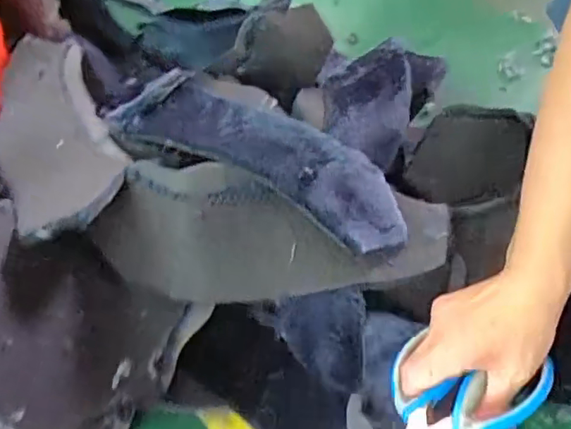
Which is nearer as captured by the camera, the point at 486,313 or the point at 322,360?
the point at 486,313

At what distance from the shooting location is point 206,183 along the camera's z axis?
1.296 feet

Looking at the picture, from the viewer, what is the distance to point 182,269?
392 mm

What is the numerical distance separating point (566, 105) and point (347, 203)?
15.9 centimetres

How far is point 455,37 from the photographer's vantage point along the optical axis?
2.247 ft

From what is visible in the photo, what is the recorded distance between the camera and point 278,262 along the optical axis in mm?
397

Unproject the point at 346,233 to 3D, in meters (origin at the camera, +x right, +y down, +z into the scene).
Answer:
(0.045, 0.014, 0.393)

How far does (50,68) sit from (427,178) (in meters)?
0.394

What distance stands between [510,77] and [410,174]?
25.0 centimetres

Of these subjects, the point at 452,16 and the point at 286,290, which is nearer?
the point at 286,290

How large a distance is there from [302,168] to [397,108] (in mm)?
140

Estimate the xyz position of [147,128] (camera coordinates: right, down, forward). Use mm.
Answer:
(-118, -74, 455)

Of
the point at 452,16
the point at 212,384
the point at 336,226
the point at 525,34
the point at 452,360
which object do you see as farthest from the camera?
the point at 452,16

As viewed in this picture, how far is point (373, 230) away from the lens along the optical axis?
0.404 metres

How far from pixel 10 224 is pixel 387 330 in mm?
305

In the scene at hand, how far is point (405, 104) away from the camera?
1.608 feet

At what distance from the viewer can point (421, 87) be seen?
532mm

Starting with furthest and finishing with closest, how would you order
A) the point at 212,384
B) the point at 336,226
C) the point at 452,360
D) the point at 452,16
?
the point at 452,16
the point at 212,384
the point at 336,226
the point at 452,360

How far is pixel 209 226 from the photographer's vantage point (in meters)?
0.390

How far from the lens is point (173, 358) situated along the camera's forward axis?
44.4 centimetres

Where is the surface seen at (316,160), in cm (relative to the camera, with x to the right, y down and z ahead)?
(2.4, -4.1, 40.9)

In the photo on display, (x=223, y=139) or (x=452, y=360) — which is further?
(x=223, y=139)

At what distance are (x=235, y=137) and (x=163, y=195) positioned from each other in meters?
0.072
